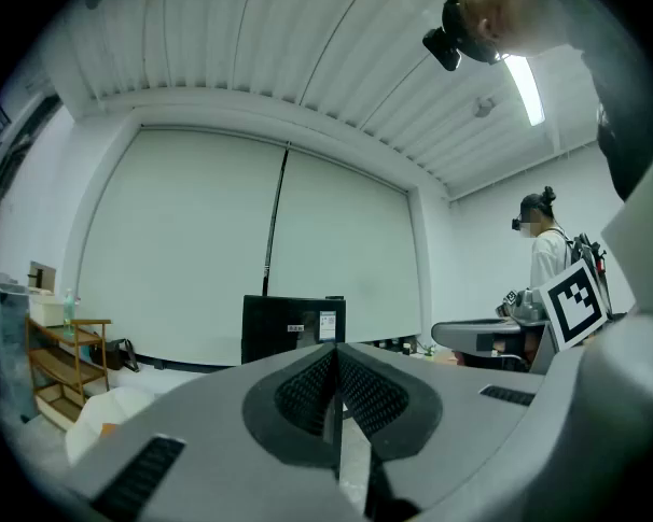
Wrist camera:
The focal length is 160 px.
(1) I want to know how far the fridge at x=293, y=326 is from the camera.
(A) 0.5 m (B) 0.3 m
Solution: A
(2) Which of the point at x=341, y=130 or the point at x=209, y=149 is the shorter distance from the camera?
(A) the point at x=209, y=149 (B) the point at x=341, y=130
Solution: A
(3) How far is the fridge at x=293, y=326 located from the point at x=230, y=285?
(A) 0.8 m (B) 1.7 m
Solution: A
